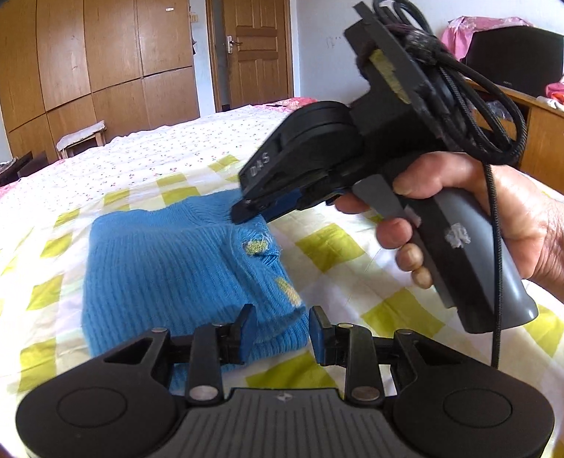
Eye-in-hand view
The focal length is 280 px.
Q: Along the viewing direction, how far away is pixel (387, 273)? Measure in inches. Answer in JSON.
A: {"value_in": 10.1}
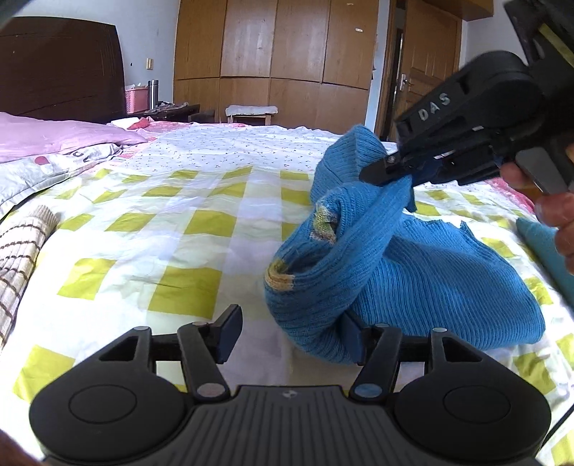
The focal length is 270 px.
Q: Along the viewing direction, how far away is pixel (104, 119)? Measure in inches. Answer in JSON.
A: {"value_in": 37.5}
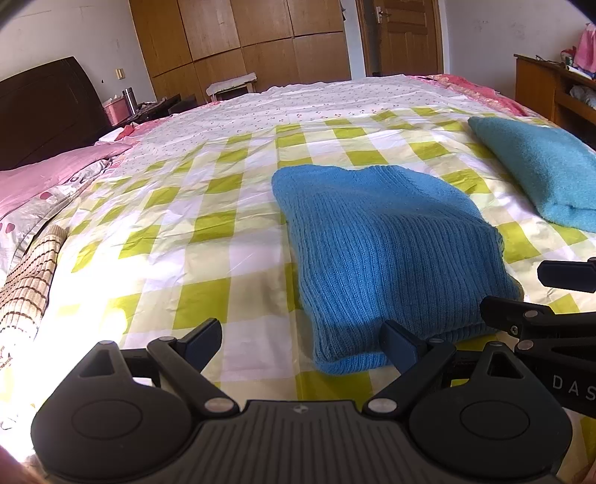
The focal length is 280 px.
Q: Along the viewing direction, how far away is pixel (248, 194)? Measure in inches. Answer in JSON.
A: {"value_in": 14.4}
